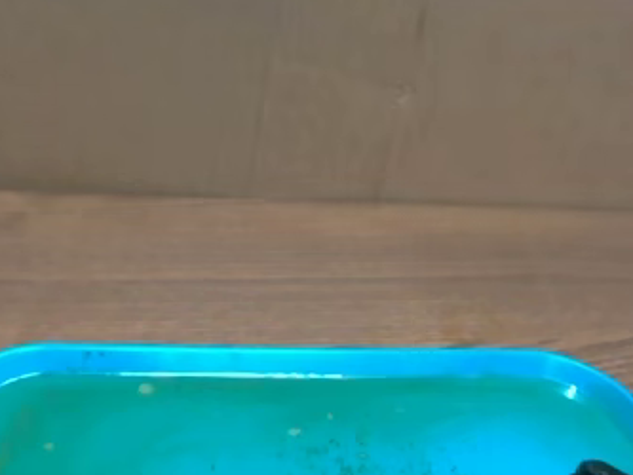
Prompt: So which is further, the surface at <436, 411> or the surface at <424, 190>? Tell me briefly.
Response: The surface at <424, 190> is farther.

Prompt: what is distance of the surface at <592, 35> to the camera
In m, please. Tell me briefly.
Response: That's 0.664 metres.

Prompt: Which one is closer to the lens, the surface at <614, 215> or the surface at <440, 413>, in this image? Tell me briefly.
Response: It's the surface at <440, 413>.

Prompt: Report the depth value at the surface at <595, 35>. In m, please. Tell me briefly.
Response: That's 0.665 metres.

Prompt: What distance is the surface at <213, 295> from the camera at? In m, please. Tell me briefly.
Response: It's 0.460 metres away.

